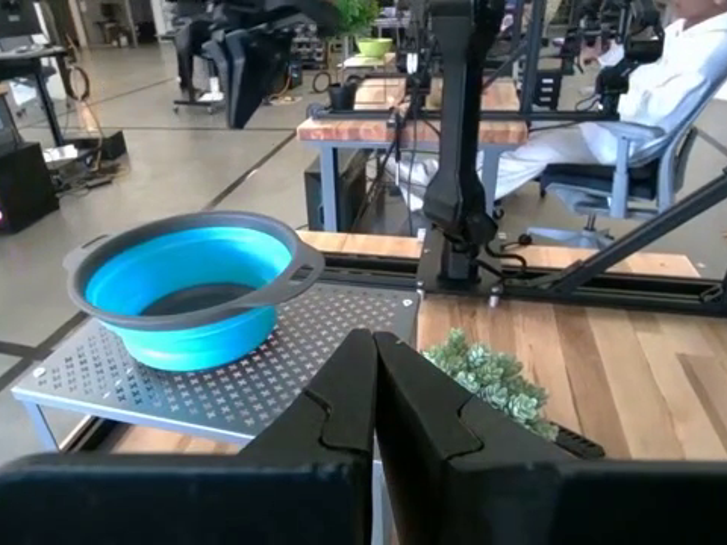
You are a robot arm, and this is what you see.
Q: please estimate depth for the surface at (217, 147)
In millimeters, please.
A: It's about 4559mm away.
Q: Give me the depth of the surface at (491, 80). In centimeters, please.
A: Roughly 217cm from the viewpoint.
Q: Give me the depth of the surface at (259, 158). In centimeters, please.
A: The surface at (259, 158) sits about 422cm away.
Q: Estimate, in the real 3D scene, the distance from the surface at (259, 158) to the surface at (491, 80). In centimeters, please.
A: roughly 252cm
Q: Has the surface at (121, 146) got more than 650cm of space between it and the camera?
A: nope
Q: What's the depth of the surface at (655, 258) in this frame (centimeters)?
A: Estimated at 83cm.
